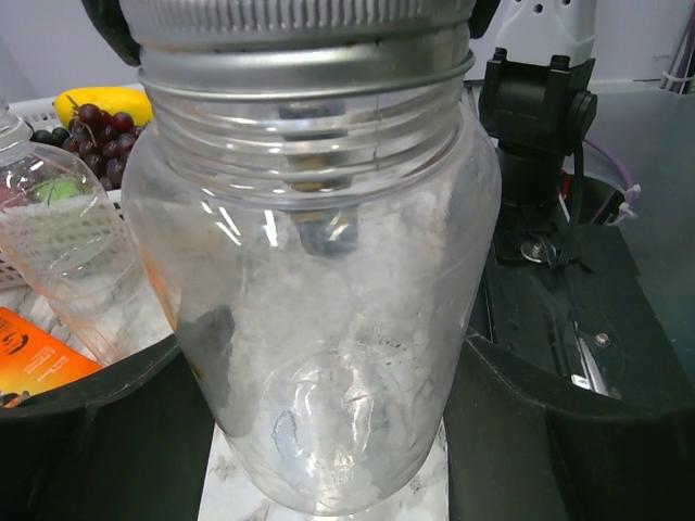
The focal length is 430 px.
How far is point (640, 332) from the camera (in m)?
0.312
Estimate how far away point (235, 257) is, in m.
0.062
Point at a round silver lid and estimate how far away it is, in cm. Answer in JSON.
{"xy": [225, 49], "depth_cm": 4.9}
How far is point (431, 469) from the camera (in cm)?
26.0
